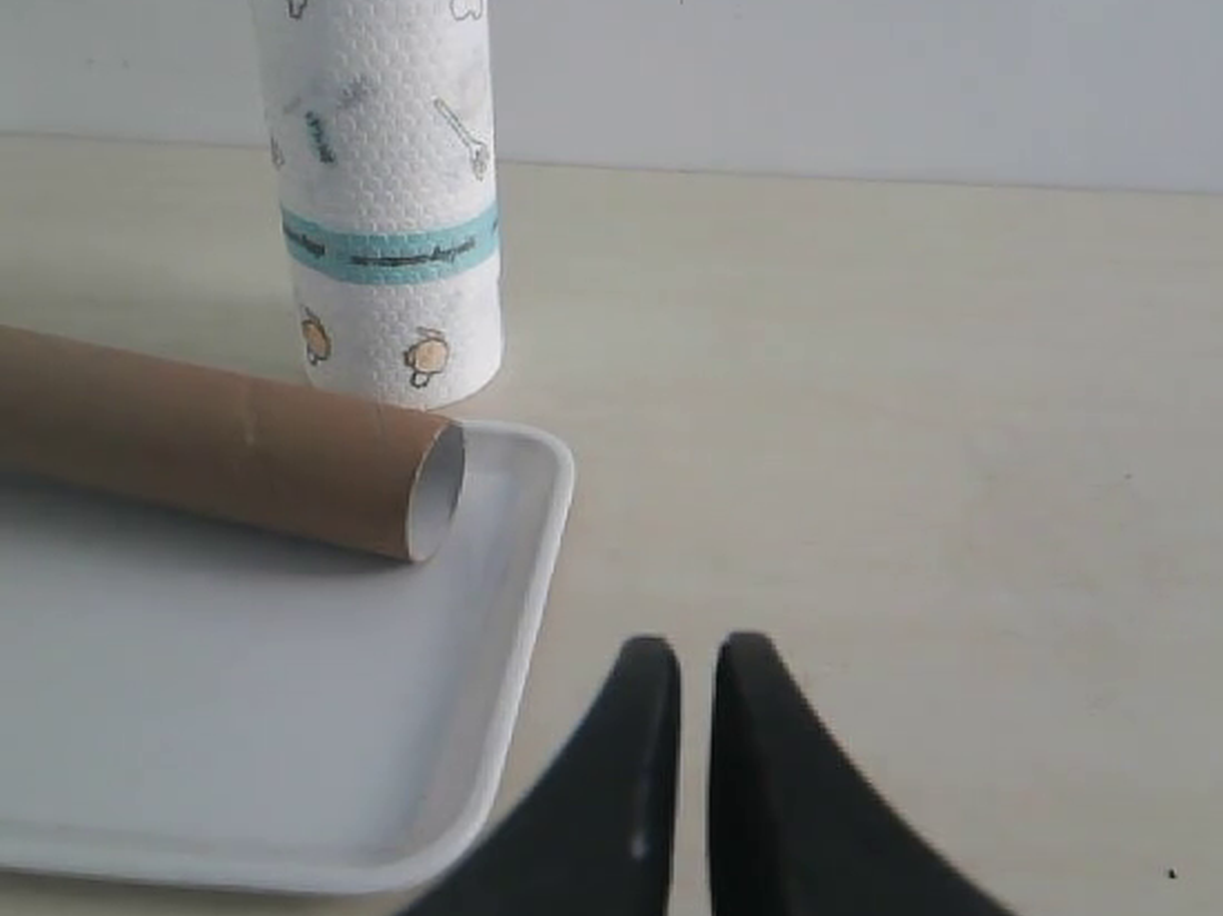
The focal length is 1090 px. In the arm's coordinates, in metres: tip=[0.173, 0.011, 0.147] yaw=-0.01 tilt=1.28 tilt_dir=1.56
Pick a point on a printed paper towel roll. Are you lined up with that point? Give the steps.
Printed paper towel roll: pixel (372, 21)
Spot straight below the gripper: below the image
Offset right in the image: about -0.108 m
Offset up in the image: about 0.294 m
Image right, in the arm's axes = (cos(yaw), sin(yaw)) = (cos(-0.01), sin(-0.01)) = (1.000, -0.010)
Image up, in the arm's axes = (-sin(yaw), cos(yaw)) = (0.010, 1.000)
Move = offset right * image right + offset up * image up = -0.108 * (1.000, -0.010) + 0.294 * (0.010, 1.000) = (-0.105, 0.295) m
Goal = tip + move = (0.173, 0.011) + (-0.105, 0.295) = (0.068, 0.306) m
Distance to move = sqrt((-0.105)^2 + 0.295^2) = 0.313 m
Lined up (within 0.02 m)? 0.313 >= 0.02, so no
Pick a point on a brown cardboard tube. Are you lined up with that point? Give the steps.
Brown cardboard tube: pixel (299, 461)
Spot straight below the gripper: below the image
Offset right in the image: about -0.126 m
Offset up in the image: about 0.199 m
Image right, in the arm's axes = (cos(yaw), sin(yaw)) = (cos(-0.01), sin(-0.01)) = (1.000, -0.010)
Image up, in the arm's axes = (-sin(yaw), cos(yaw)) = (0.010, 1.000)
Move = offset right * image right + offset up * image up = -0.126 * (1.000, -0.010) + 0.199 * (0.010, 1.000) = (-0.124, 0.200) m
Goal = tip + move = (0.173, 0.011) + (-0.124, 0.200) = (0.049, 0.211) m
Distance to move = sqrt((-0.124)^2 + 0.200^2) = 0.235 m
Lined up (within 0.02 m)? 0.235 >= 0.02, so no
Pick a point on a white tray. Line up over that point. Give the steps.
White tray: pixel (245, 710)
Spot straight below the gripper: below the image
Offset right in the image: about -0.129 m
Offset up in the image: about 0.131 m
Image right, in the arm's axes = (cos(yaw), sin(yaw)) = (cos(-0.01), sin(-0.01)) = (1.000, -0.010)
Image up, in the arm's axes = (-sin(yaw), cos(yaw)) = (0.010, 1.000)
Move = offset right * image right + offset up * image up = -0.129 * (1.000, -0.010) + 0.131 * (0.010, 1.000) = (-0.128, 0.132) m
Goal = tip + move = (0.173, 0.011) + (-0.128, 0.132) = (0.045, 0.143) m
Distance to move = sqrt((-0.128)^2 + 0.132^2) = 0.184 m
Lined up before moving (within 0.02 m)? 0.184 >= 0.02, so no
